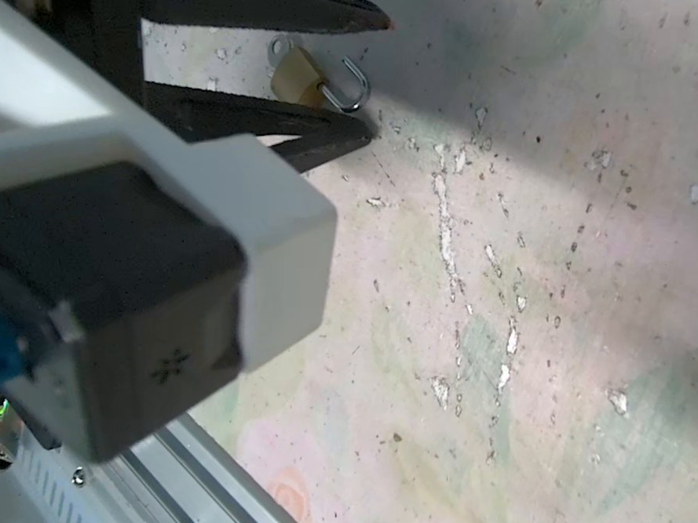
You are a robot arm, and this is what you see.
Q1. Quick one: depth of the small padlock at (301, 79)? Give it in cm. Round it.
A1. 22

Q2. For this image, determine the depth of the surface at (692, 309). Give it in cm. Round it.
A2. 13

Q3. Checking: how far is the small padlock at (301, 79) from the surface at (450, 34)? Give it in cm. Round it.
A3. 7

